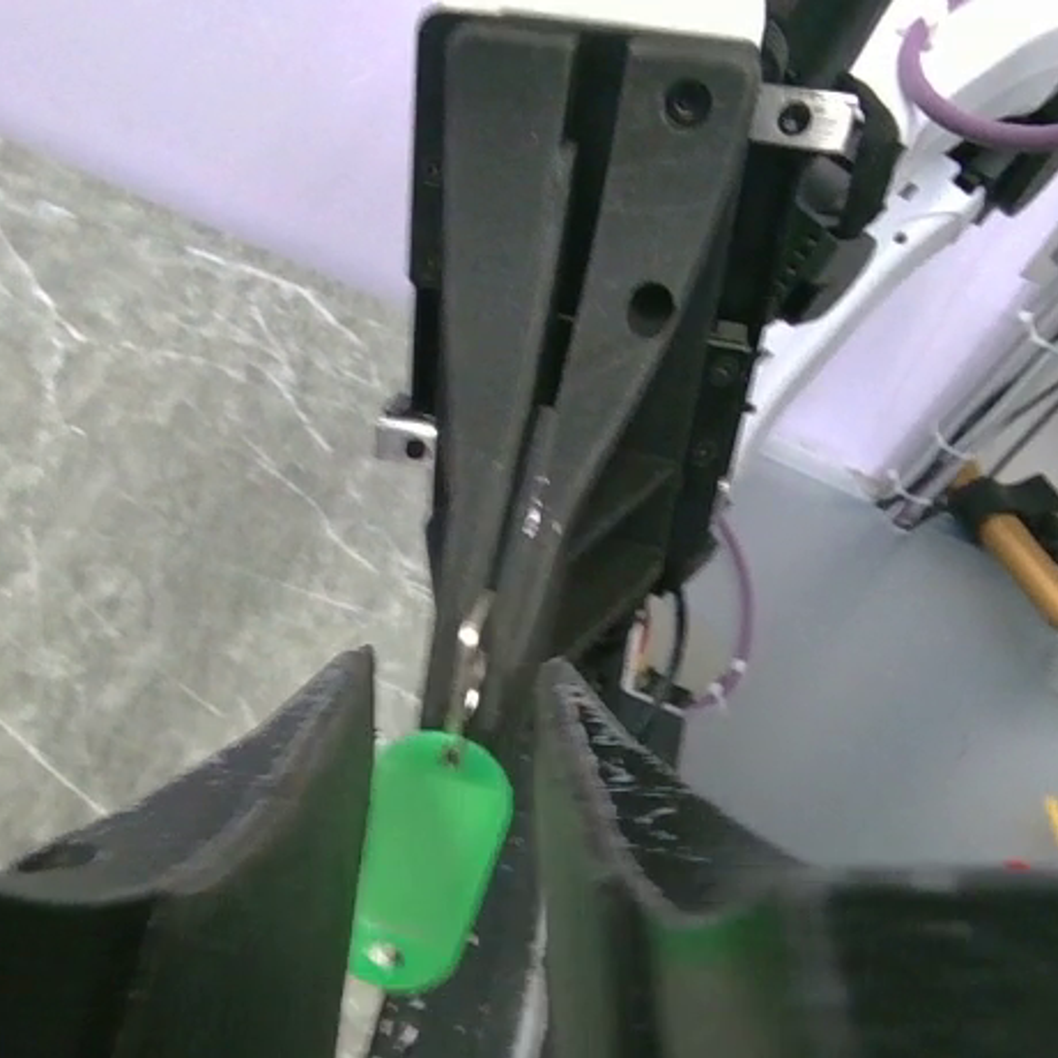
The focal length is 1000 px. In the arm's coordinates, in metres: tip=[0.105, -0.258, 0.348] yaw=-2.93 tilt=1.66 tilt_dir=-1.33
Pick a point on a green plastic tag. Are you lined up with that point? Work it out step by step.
Green plastic tag: pixel (438, 792)
Where the gripper would land if it went straight down: (444, 692)
Gap right in the image: about 0.002 m
Gap up in the image: about -0.013 m
Image right, in the arm's axes = (cos(yaw), sin(yaw)) = (cos(-2.93), sin(-2.93)) = (-0.978, -0.210)
Image up, in the arm's axes = (-sin(yaw), cos(yaw)) = (0.210, -0.978)
Move = gap right * image right + gap up * image up = 0.002 * (-0.978, -0.210) + (-0.013) * (0.210, -0.978) = (-0.005, 0.012) m
New position = tip + move = (0.105, -0.258) + (-0.005, 0.012) = (0.100, -0.246) m
Length of the move = sqrt((-0.005)^2 + 0.012^2) = 0.013 m
Lined up (within 0.02 m)? 0.013 < 0.02, so yes
